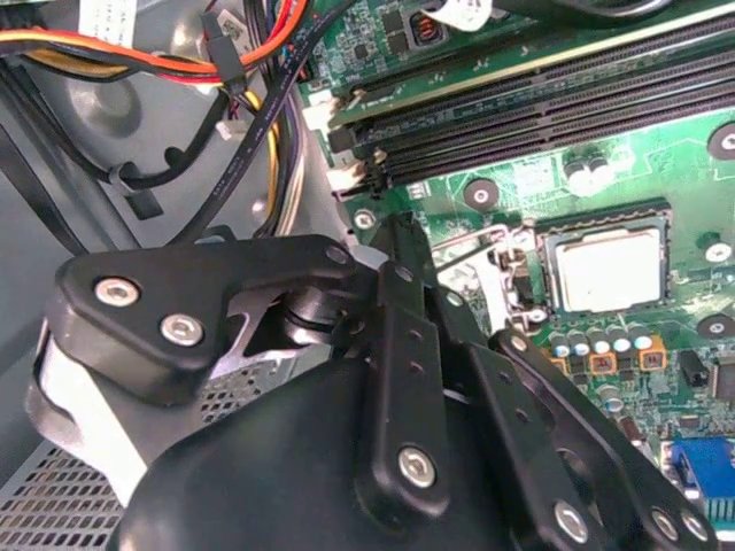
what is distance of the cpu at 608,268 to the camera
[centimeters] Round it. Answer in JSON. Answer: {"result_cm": 16}
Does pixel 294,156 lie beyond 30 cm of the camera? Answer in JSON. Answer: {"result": false}
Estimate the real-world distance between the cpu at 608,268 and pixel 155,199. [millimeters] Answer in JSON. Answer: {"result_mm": 187}
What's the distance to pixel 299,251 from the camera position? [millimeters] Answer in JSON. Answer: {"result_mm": 108}
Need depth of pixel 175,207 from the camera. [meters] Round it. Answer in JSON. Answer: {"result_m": 0.20}
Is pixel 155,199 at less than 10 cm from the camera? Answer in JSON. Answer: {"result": false}
